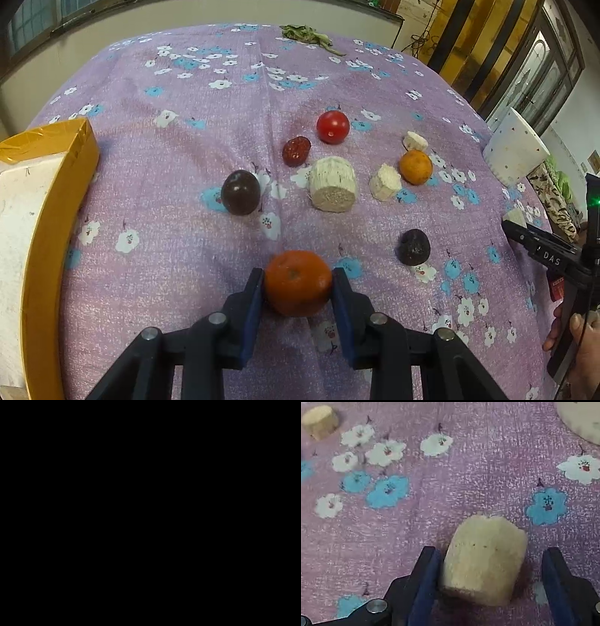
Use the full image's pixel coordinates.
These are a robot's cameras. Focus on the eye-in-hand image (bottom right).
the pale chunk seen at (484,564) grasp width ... 0.031 metres
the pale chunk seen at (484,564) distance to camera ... 0.103 metres
